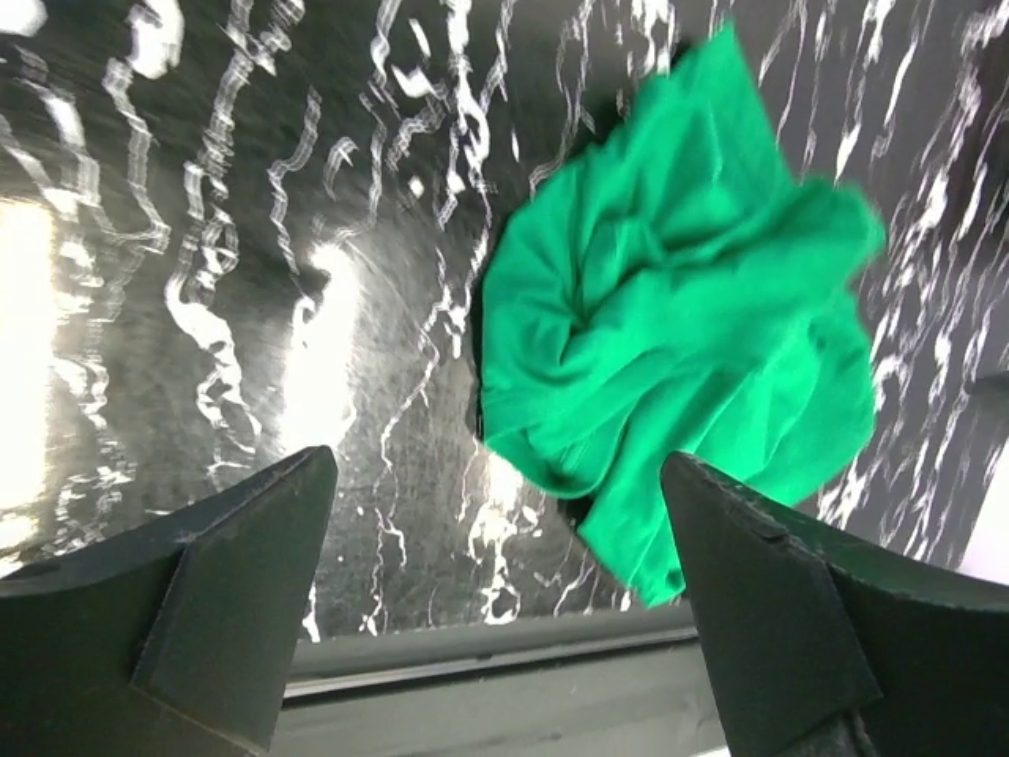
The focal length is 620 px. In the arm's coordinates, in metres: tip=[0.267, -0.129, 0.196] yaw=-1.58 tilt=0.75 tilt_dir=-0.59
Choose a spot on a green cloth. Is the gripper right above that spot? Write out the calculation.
Green cloth: pixel (670, 311)
Spot straight below the gripper: (333, 333)
Error right in the image ≈ 0.176 m
Error up in the image ≈ 0.009 m
Image right, in the arm's axes = (cos(yaw), sin(yaw)) = (cos(-1.58), sin(-1.58)) = (-0.009, -1.000)
Image up, in the arm's axes = (-sin(yaw), cos(yaw)) = (1.000, -0.009)
Move = error right * image right + error up * image up = 0.176 * (-0.009, -1.000) + 0.009 * (1.000, -0.009) = (0.007, -0.176) m
Goal = tip + move = (0.267, -0.129) + (0.007, -0.176) = (0.274, -0.305) m
Distance to move = sqrt(0.007^2 + (-0.176)^2) = 0.176 m
Lined up (within 0.02 m)? 0.176 >= 0.02, so no
